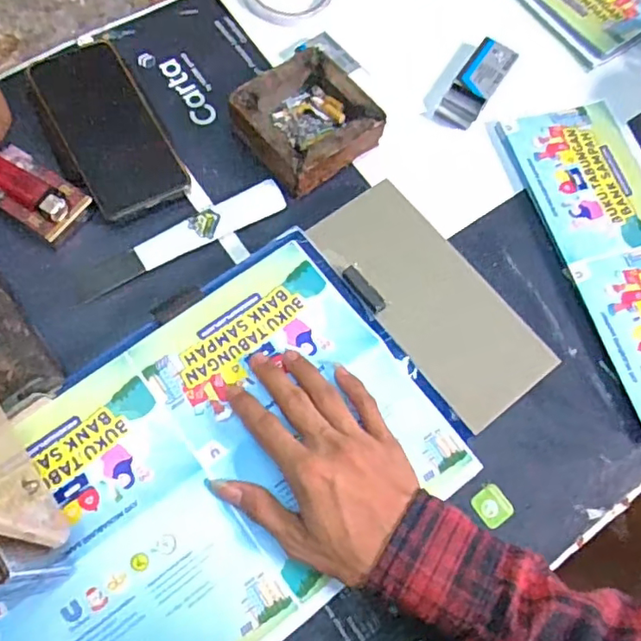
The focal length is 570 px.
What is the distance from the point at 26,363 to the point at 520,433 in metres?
0.368

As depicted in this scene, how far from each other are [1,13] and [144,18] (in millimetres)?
125

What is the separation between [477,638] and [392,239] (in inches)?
11.09

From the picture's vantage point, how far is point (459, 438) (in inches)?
15.73

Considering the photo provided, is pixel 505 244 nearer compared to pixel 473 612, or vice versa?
pixel 473 612

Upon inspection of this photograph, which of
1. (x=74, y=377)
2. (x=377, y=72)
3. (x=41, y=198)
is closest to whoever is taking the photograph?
(x=74, y=377)

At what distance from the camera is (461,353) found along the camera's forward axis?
0.446 metres

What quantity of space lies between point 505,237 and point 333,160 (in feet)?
0.540

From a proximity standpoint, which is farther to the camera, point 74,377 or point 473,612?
point 74,377

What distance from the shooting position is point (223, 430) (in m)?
0.386

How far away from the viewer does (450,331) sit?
449 mm

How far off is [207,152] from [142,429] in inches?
10.09

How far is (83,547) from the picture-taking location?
1.137 ft

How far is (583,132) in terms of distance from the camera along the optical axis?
0.523 meters

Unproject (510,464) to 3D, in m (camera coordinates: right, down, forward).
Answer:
(0.142, 0.108, 0.426)

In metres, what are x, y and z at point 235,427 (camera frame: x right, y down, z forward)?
(-0.058, 0.073, 0.388)

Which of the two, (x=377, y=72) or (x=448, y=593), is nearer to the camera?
(x=448, y=593)

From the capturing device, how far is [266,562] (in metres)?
0.363

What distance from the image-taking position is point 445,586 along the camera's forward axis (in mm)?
315

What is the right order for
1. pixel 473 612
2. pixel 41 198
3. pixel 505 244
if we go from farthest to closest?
pixel 505 244, pixel 41 198, pixel 473 612

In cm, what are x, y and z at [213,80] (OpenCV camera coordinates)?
(-10.1, -22.6, 53.5)

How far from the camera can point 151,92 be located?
1.703ft

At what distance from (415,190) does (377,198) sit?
0.176 ft
